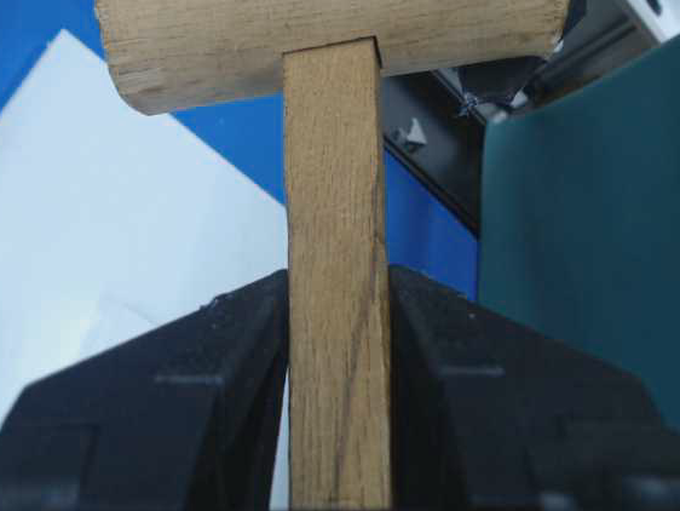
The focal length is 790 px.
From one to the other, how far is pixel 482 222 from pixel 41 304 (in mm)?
371

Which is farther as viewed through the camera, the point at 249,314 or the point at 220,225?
the point at 220,225

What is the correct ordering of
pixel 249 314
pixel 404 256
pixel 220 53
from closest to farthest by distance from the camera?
pixel 249 314 → pixel 220 53 → pixel 404 256

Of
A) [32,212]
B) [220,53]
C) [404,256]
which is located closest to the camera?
[220,53]

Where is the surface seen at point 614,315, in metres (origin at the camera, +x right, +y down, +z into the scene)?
(0.169, 0.037, 0.485)

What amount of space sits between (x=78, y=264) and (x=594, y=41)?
1.740m

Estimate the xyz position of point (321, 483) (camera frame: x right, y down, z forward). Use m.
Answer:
(-0.003, 0.036, 0.125)

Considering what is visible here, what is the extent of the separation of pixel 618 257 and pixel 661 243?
0.097ft

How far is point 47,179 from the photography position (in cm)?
38.3

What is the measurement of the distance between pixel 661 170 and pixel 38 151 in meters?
0.385

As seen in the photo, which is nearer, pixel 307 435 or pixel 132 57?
pixel 307 435

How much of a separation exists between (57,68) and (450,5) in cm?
32.1

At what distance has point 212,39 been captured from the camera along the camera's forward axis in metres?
0.150

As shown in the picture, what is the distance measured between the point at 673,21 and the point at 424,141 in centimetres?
135.4

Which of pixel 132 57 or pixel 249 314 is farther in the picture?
pixel 132 57

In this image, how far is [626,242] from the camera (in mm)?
506

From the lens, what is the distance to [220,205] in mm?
463

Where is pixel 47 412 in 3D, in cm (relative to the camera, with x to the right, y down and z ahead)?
(-2.9, 1.6, 7.9)

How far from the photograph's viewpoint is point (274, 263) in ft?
1.569

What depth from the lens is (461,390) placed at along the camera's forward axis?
8.4cm

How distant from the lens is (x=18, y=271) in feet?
1.152

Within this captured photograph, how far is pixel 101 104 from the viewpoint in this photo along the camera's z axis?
1.404 ft

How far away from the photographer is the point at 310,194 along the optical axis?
0.458 ft
